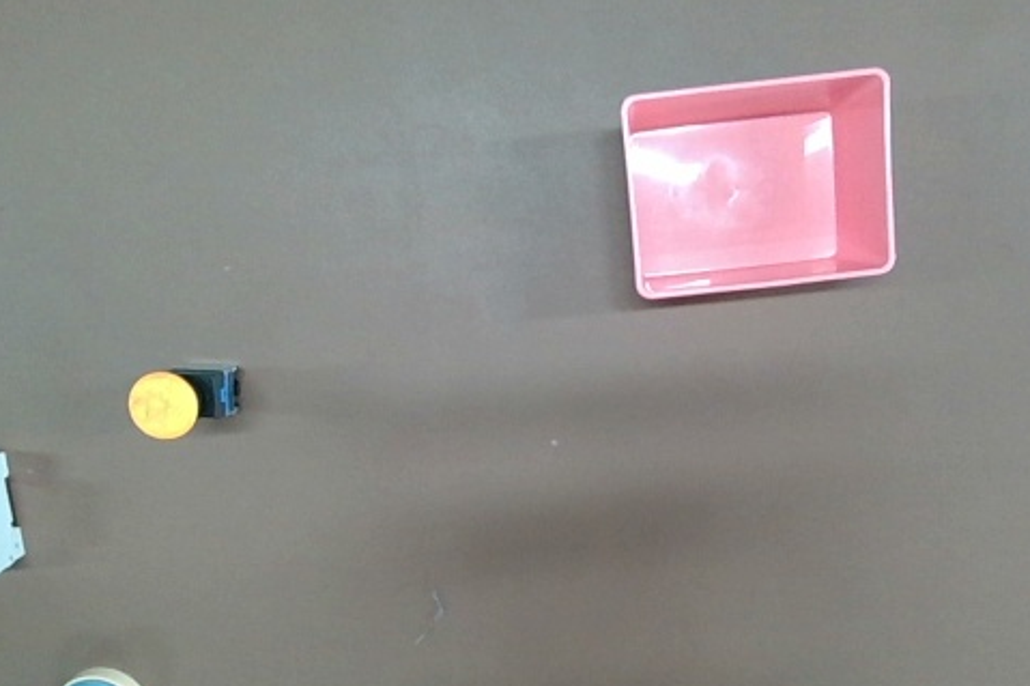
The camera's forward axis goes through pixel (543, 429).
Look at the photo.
Estimate the camera-relative 3D coordinates of the yellow button. Units: millimeters. Axes: x right, y down, z forward.
Answer: (-216, -15, 470)
